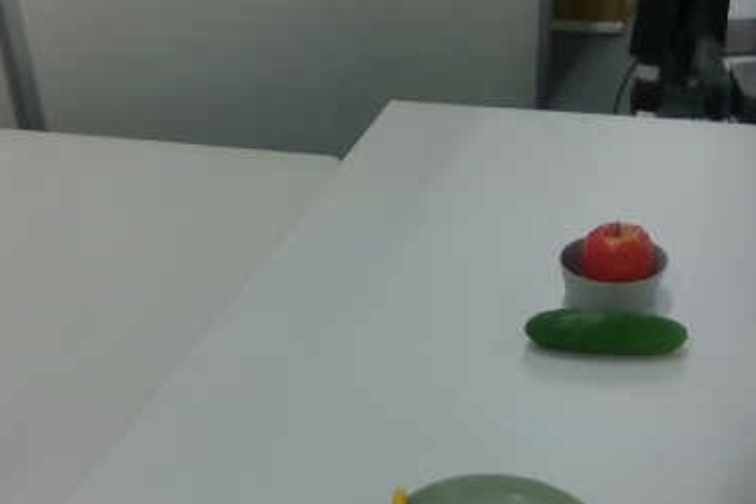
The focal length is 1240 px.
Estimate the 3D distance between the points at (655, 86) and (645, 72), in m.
0.01
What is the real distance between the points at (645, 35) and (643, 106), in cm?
5.3
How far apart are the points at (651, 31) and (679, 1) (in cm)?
2.9
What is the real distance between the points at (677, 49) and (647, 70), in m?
0.10
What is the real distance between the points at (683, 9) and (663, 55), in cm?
4.8
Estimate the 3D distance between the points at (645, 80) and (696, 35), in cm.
10.2
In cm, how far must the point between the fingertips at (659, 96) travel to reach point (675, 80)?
4.4
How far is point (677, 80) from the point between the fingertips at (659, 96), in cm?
4.4
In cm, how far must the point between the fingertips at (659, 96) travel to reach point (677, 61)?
4.8
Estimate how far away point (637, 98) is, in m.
0.96
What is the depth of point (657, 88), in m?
0.96
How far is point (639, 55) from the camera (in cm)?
93.4
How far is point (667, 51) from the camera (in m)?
0.94
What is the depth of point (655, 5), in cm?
91.7
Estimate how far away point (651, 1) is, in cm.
91.6
